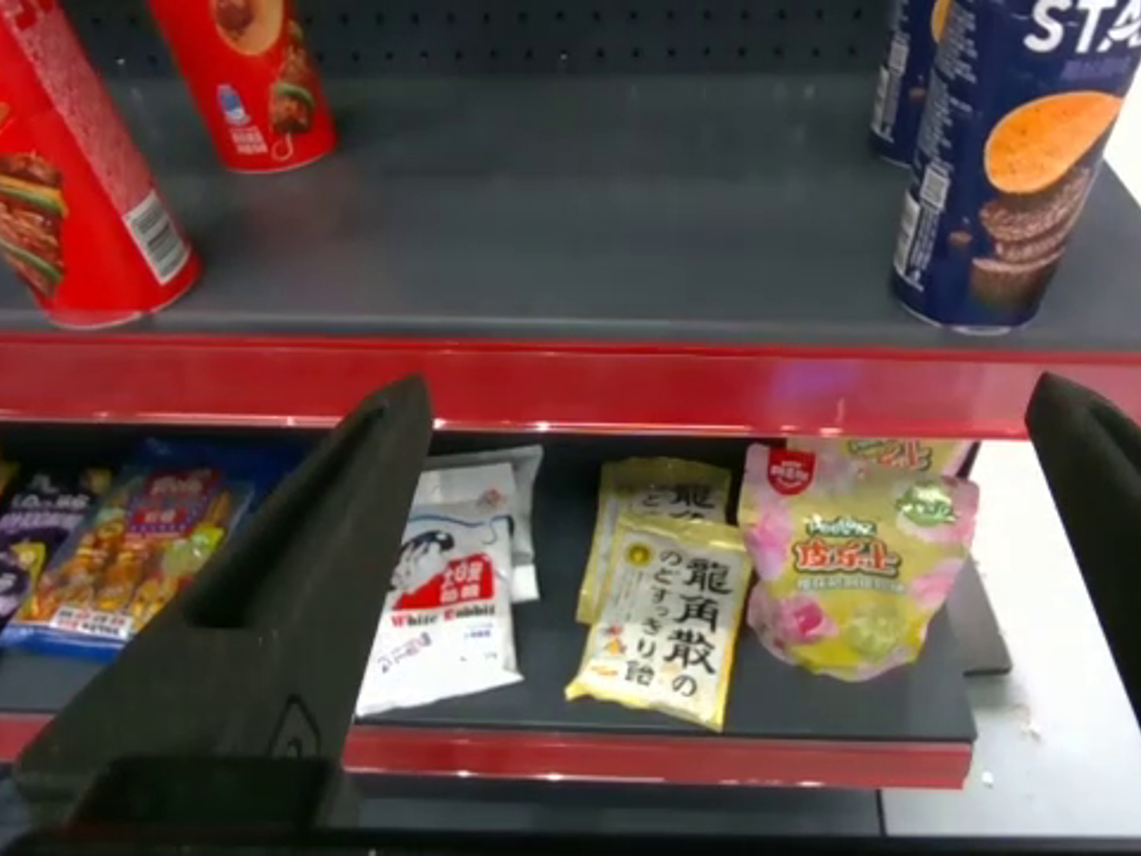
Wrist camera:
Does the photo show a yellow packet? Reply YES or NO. YES
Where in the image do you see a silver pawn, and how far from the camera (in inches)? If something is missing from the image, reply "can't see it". can't see it
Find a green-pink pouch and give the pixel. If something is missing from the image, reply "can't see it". (861, 571)
